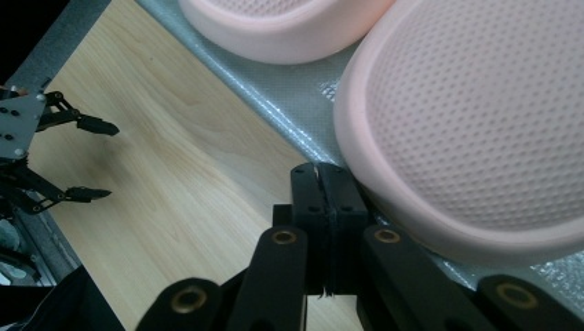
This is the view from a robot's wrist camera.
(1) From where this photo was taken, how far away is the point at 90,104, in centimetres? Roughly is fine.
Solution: In camera coordinates, the point at 90,104 has a depth of 41 centimetres.
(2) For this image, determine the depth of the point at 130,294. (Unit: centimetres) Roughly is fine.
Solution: Seen from the camera, the point at 130,294 lies at a depth of 36 centimetres.
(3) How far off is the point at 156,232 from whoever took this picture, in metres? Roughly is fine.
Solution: The estimated depth of the point at 156,232 from the camera is 0.36 metres.
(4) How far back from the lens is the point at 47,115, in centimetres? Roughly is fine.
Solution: In this image, the depth of the point at 47,115 is roughly 32 centimetres.
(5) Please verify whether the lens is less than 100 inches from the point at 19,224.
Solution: Yes.
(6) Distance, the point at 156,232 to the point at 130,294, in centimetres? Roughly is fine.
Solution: The distance from the point at 156,232 to the point at 130,294 is 8 centimetres.
